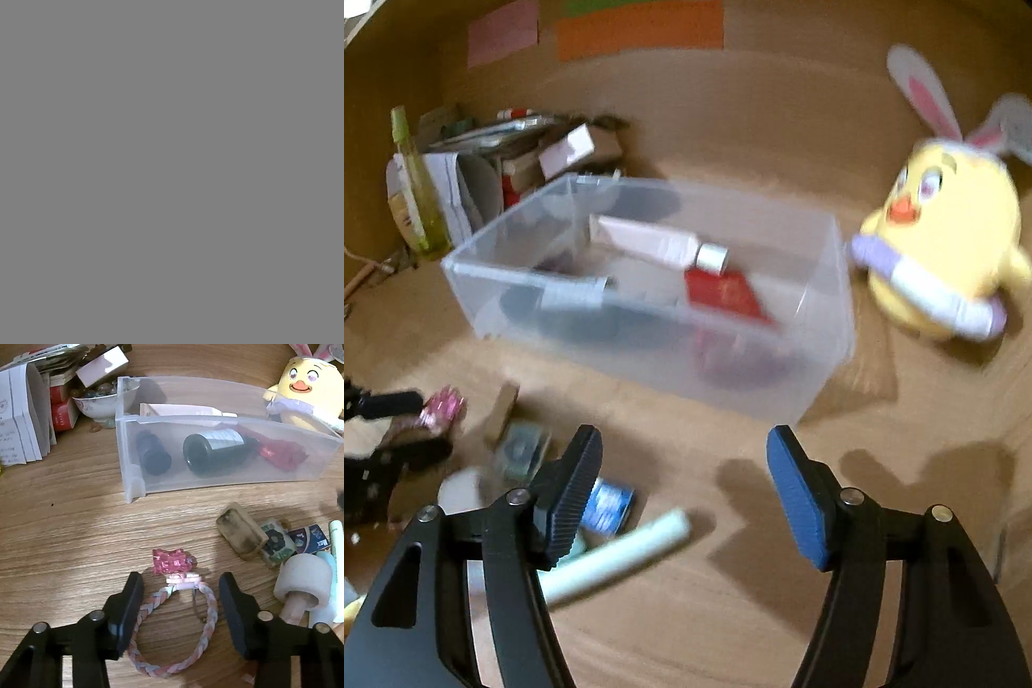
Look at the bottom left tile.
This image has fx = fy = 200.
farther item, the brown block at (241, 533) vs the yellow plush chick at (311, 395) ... The yellow plush chick
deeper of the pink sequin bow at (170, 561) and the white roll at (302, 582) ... The pink sequin bow
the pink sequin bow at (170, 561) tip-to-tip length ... 1.2 inches
